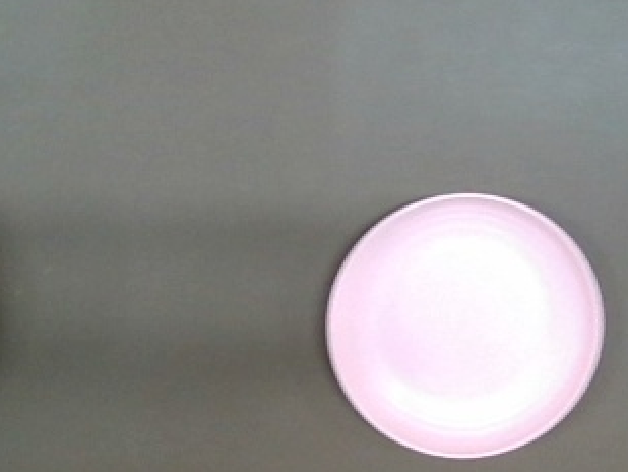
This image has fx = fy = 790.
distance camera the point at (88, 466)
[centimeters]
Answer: roughly 63.6 cm
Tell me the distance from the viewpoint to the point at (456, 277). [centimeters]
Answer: roughly 56.8 cm
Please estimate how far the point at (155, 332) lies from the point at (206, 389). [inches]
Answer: roughly 2.3 in
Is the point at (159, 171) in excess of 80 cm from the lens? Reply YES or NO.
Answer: NO
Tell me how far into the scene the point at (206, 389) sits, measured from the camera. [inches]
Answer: roughly 24.2 in
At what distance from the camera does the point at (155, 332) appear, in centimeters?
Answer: roughly 61.4 cm
